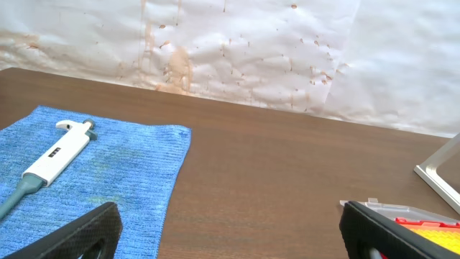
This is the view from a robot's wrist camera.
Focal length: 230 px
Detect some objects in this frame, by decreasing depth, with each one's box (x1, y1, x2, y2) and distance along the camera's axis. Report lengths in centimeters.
silver metal stand: [414, 134, 460, 214]; 45.5 cm
blue towel: [0, 106, 191, 258]; 35.5 cm

